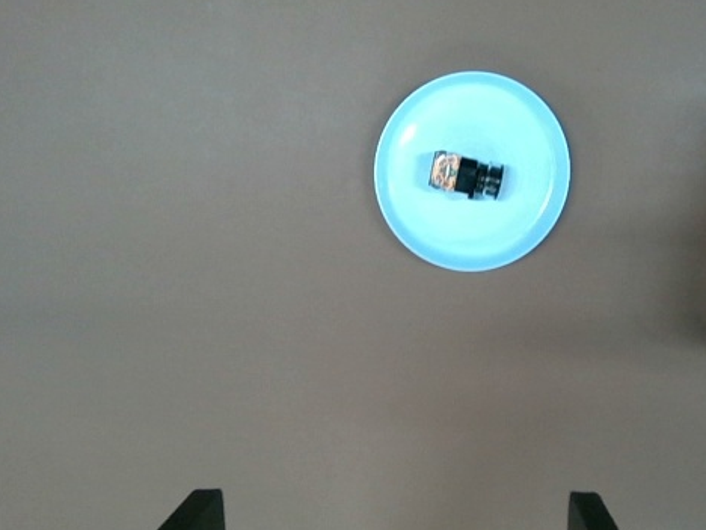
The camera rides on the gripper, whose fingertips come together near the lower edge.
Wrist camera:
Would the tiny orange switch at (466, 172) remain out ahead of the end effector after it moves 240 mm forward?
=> yes
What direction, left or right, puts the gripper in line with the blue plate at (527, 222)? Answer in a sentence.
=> The side of the gripper that the blue plate at (527, 222) is on is the right.
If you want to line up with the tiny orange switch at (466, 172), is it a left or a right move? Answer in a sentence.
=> To grasp the tiny orange switch at (466, 172), the jaws have to slide right.
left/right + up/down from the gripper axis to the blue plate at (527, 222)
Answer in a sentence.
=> In the end effector's frame, pointing the fingers straight at the blue plate at (527, 222) calls for a shift of 101 mm to the right and 104 mm up.
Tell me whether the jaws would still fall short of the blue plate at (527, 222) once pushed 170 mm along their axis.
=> yes
